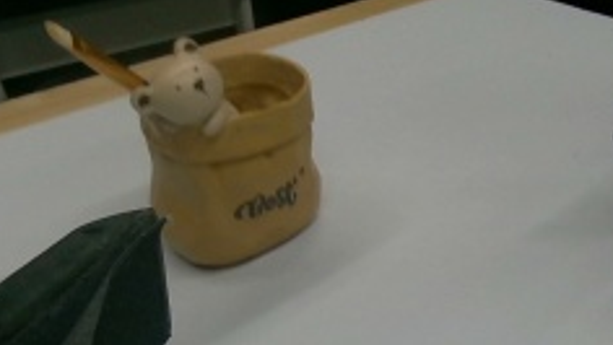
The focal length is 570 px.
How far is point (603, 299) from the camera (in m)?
0.255
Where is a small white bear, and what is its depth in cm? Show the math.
Location: (183, 97)
Endpoints: (161, 71), (220, 130)
Apparent size = √((220 - 161)² + (130 - 71)²) = 83 px
Actual size ≈ 3.1 cm
Depth = focal length × actual size / apparent size = 570 × 3.1 / 83 = 21.3 cm
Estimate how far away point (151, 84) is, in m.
0.213
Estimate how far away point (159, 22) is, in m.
1.691
